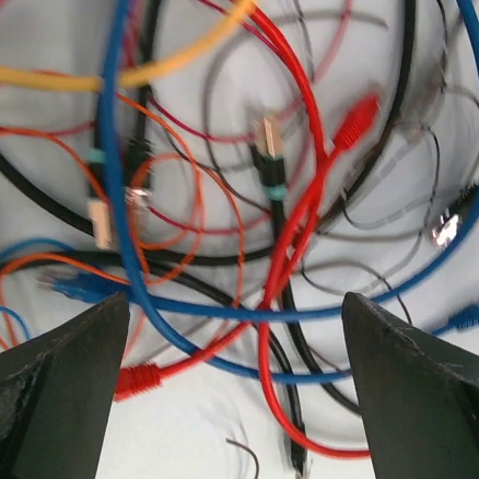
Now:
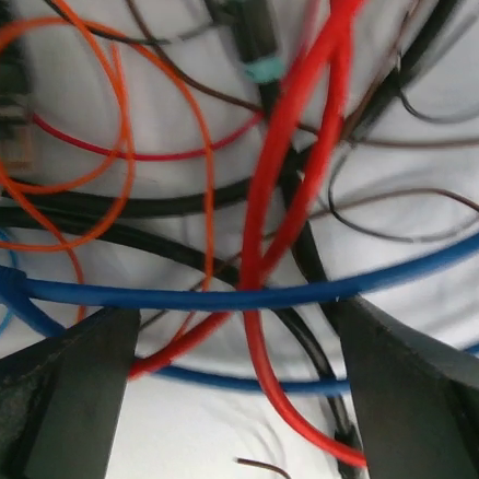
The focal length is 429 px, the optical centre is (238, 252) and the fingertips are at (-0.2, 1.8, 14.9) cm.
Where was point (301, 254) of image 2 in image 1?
[284, 295]
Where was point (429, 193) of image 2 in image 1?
[353, 266]
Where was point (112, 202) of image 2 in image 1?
[184, 257]
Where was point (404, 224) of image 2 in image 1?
[339, 283]
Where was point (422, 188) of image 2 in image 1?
[350, 263]
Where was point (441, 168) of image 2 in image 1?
[360, 252]
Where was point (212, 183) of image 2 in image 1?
[242, 249]
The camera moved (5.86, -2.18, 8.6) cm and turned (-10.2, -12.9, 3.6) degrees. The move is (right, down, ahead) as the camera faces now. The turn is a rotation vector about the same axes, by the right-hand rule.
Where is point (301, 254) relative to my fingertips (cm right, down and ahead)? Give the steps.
In image 1: (284, 295)
Lens distortion: small
Without the rotation = (284, 295) rotated by (10.2, 12.9, -3.6) degrees = (386, 212)
Parallax in x = 386 - 301 = 85 px
Pixels from centre = 386 - 238 = 148 px
Depth = (focal length * move right - pixels from centre * move ahead) / parallax = (429 * 5.86 - 148 * 8.6) / 85 = (2513.94 - 1272.8) / 85 = 1241.14 / 85 = 14.6 cm
Right of the camera = (x - centre x) * depth / focal length = (301 - 238) * 14.6 / 429 = 2.1 cm
Down from the camera = (y - centre y) * depth / focal length = (254 - 252) * 14.6 / 429 = 0.1 cm
From the fingertips = (right, down, depth) - fingertips = (2.1, 0.1, 14.6) - (-0.2, 1.8, 14.9) = (2.3, -1.7, -0.3) cm
Between the fingers? maybe
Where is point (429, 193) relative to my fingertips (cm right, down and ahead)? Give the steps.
In image 1: (353, 266)
Lens distortion: small
Without the rotation = (353, 266) rotated by (10.2, 12.9, -3.6) degrees = (466, 175)
Parallax in x = 466 - 429 = 37 px
Pixels from centre = 466 - 238 = 228 px
Depth = (focal length * move right - pixels from centre * move ahead) / parallax = (429 * 5.86 - 228 * 8.6) / 37 = (2513.94 - 1960.8) / 37 = 553.14 / 37 = 14.9 cm
Right of the camera = (x - centre x) * depth / focal length = (429 - 238) * 14.9 / 429 = 6.6 cm
Down from the camera = (y - centre y) * depth / focal length = (193 - 252) * 14.9 / 429 = -2.0 cm
From the fingertips = (right, down, depth) - fingertips = (6.6, -2.0, 14.9) - (-0.2, 1.8, 14.9) = (6.8, -3.8, 0.0) cm
Between the fingers? no
